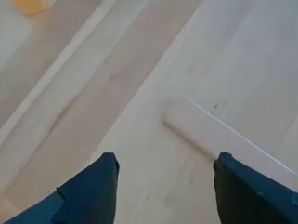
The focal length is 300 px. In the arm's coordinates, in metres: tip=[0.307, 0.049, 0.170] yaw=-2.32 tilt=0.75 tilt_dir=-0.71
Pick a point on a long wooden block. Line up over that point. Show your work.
Long wooden block: pixel (226, 136)
Going straight down, the gripper lands at: (153, 216)
Gap right in the image: about 0.069 m
Gap up in the image: about 0.071 m
Image right, in the arm's axes = (cos(yaw), sin(yaw)) = (cos(-2.32), sin(-2.32)) = (-0.681, -0.732)
Image up, in the arm's axes = (-sin(yaw), cos(yaw)) = (0.732, -0.681)
Move = gap right * image right + gap up * image up = 0.069 * (-0.681, -0.732) + 0.071 * (0.732, -0.681) = (0.005, -0.099) m
Goal = tip + move = (0.307, 0.049) + (0.005, -0.099) = (0.312, -0.050) m
Length of the move = sqrt(0.005^2 + (-0.099)^2) = 0.099 m
Lined up to begin with (within 0.02 m)? 0.099 >= 0.02, so no
